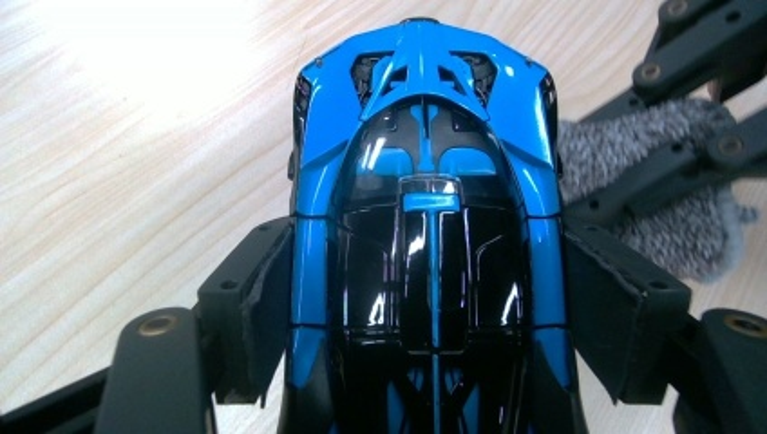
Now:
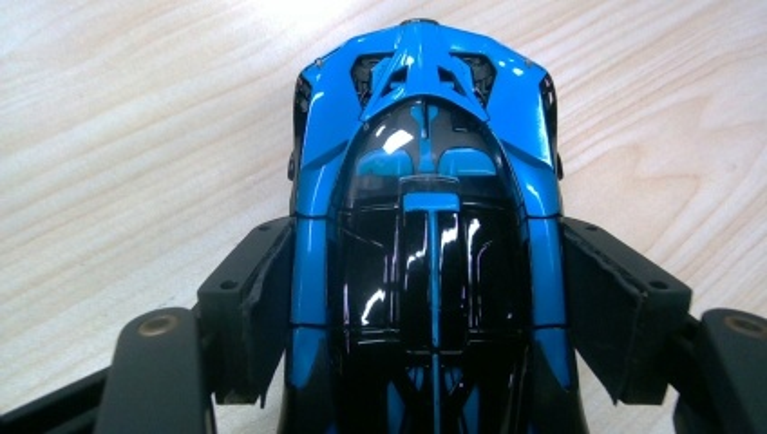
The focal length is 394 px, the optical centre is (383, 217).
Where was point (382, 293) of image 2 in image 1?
moved
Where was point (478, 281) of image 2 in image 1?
moved
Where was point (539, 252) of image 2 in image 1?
moved
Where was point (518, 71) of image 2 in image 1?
moved
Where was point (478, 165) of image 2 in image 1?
moved
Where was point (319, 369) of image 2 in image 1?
moved
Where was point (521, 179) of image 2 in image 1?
moved
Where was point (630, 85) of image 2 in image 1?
hidden
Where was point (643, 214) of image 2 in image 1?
out of view
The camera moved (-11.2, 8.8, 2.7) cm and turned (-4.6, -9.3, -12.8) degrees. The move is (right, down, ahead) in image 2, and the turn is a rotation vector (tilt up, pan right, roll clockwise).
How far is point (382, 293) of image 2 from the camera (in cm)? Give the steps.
Match in image 1: it moved, so can't triangulate
Depth: about 8.1 cm
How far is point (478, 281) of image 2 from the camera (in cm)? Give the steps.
Match in image 1: it moved, so can't triangulate
Depth: about 7.9 cm
